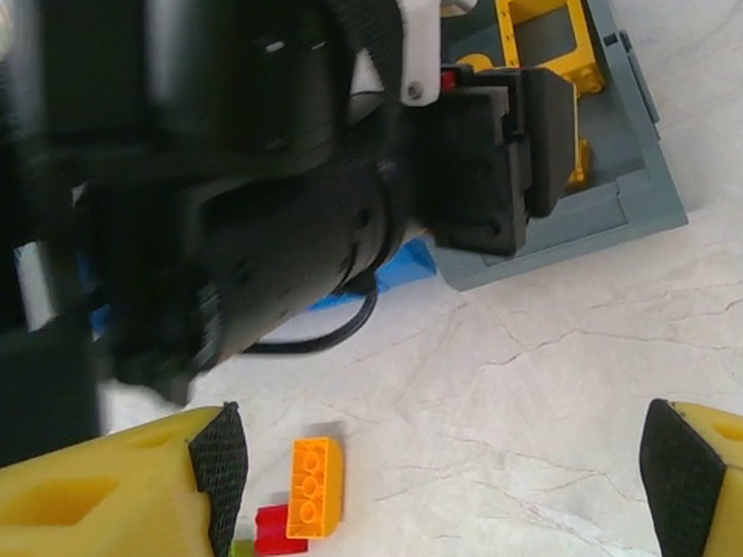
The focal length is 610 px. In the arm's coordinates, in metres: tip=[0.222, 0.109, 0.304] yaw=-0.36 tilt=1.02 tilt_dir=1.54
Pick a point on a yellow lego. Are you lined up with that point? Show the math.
Yellow lego: at (318, 459)
Going straight down, the gripper lands at: (698, 496)
Error right in the picture ≈ -0.241 m
Error up in the picture ≈ 0.028 m
Picture right, in the arm's axes = (cos(yaw), sin(yaw)) = (cos(-0.36), sin(-0.36)) = (0.936, -0.352)
Picture up, in the arm's axes = (-sin(yaw), cos(yaw)) = (0.352, 0.936)
Move = error right × picture right + error up × picture up = -0.241 × (0.936, -0.352) + 0.028 × (0.352, 0.936) = (-0.216, 0.111) m
New position = tip + move = (0.222, 0.109) + (-0.216, 0.111) = (0.006, 0.220) m
Length of the move = √((-0.216)² + 0.111²) = 0.243 m
Lined up (within 0.02 m)? 0.243 ≥ 0.02, so no
